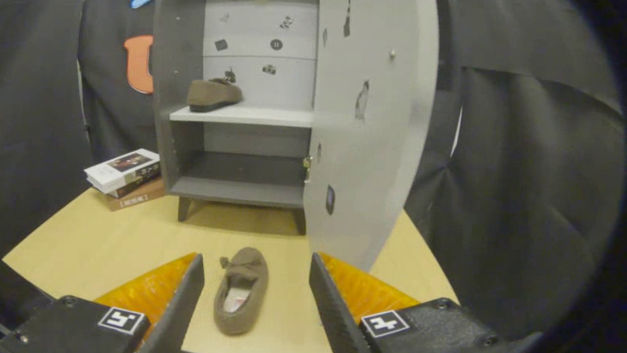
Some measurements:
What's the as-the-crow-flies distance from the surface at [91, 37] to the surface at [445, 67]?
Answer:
Around 162.7 cm.
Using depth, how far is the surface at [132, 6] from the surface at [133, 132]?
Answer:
Around 69.1 cm.
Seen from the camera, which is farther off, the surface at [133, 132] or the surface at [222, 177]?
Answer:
The surface at [133, 132].
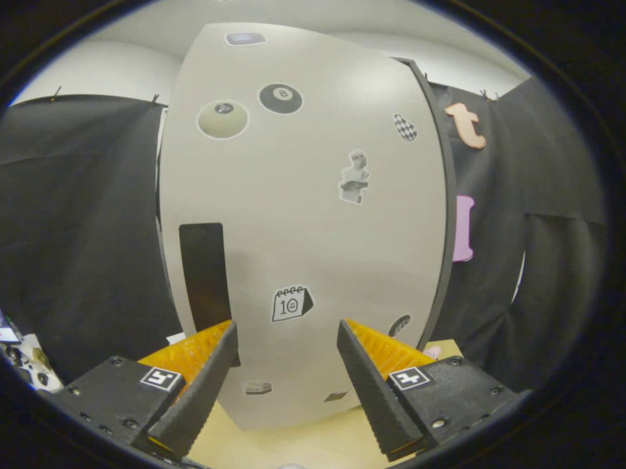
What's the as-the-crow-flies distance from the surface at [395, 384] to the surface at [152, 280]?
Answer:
Around 112.9 cm.
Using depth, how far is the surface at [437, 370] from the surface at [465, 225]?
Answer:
Around 90.4 cm.
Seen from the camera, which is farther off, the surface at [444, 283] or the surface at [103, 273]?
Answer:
The surface at [103, 273].
